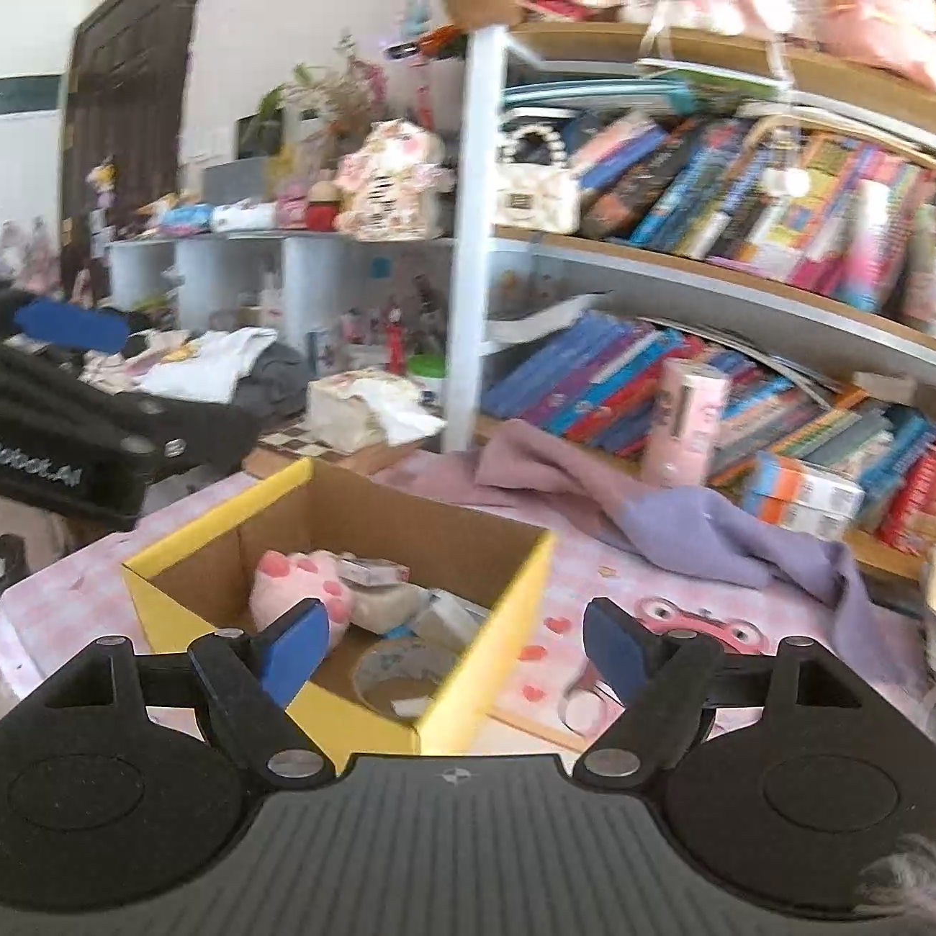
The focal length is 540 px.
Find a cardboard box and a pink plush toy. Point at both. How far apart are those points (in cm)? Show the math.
Cardboard box: pixel (189, 586), depth ≈ 37.8 cm
Pink plush toy: pixel (284, 579), depth ≈ 39.5 cm
Difference in the image plane ≈ 7.7 cm
Depth difference = 39.5 - 37.8 = 1.7 cm
Total distance = √(difference in the image plane² + depth difference²) = √(7.7² + 1.7²) = 7.9 cm
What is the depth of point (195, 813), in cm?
4.4
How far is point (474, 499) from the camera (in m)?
0.659
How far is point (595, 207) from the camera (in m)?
0.621
